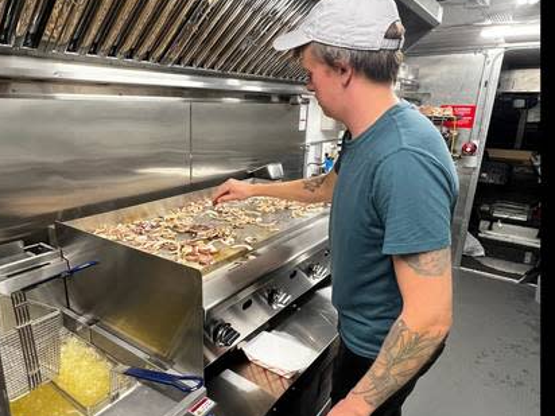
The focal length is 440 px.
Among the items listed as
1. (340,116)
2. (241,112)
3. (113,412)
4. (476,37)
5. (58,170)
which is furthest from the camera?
(476,37)

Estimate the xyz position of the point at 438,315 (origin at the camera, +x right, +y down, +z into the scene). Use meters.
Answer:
(0.41, 0.28, 1.20)

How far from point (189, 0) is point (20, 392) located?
5.53ft

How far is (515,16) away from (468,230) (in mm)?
2108

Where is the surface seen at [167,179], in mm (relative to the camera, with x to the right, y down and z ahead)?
(-612, -156, 2384)

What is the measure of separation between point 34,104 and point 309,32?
1.10 meters

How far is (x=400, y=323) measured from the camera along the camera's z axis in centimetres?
123

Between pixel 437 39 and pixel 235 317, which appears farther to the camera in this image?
pixel 437 39

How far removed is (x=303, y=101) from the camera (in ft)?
11.1

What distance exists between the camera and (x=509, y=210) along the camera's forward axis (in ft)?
16.8

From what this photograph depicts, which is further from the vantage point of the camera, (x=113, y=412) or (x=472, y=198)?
(x=472, y=198)

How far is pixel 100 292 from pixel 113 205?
0.69m

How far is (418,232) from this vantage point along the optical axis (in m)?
1.16

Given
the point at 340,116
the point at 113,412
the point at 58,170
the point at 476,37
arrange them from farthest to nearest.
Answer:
the point at 476,37, the point at 58,170, the point at 340,116, the point at 113,412

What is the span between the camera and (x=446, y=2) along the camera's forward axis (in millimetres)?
4286

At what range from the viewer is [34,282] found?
1.19 metres

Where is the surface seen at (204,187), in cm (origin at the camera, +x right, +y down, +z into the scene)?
(-45, -12, 264)

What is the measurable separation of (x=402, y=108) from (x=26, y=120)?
1376mm

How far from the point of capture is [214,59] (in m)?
2.41

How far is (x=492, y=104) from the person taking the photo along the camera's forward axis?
14.7ft

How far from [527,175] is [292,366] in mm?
4265

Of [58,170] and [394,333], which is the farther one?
[58,170]

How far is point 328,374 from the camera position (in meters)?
2.03
